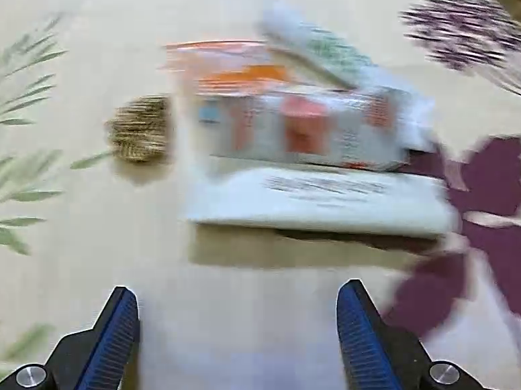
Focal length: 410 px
Judging by the image, how wide do you think the small brown scrap at (137, 137) is in mm? Answer in a sentence.
Answer: In reality, the small brown scrap at (137, 137) is 24 mm wide.
i need the depth for the crumpled printed wrapper at (297, 127)
(in mm) Answer in a sentence.
Answer: The depth of the crumpled printed wrapper at (297, 127) is 143 mm.
Need depth of the white tube at (317, 49) from the camera. (in mm) Answer in a sentence.
Answer: The white tube at (317, 49) lies at roughly 185 mm from the camera.
For this photo, is the white packet at (317, 200) or the small brown scrap at (137, 137) closer to the camera? Answer in a sentence.
Answer: Between the white packet at (317, 200) and the small brown scrap at (137, 137), the one closer to the camera is the white packet.
